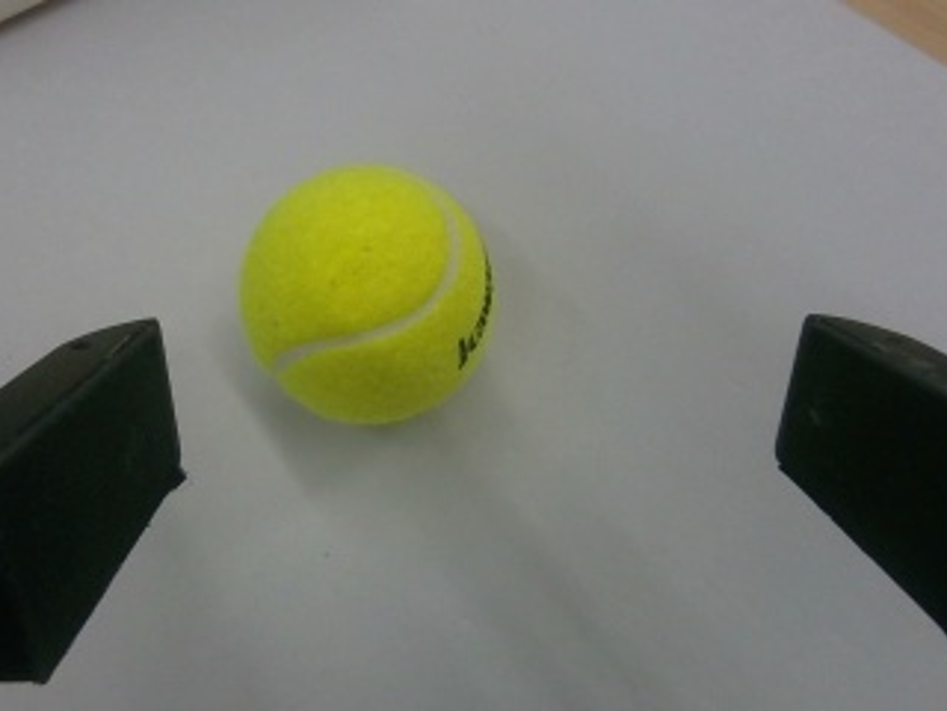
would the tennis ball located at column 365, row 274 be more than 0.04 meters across yes
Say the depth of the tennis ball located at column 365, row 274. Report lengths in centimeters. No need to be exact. about 14 centimeters
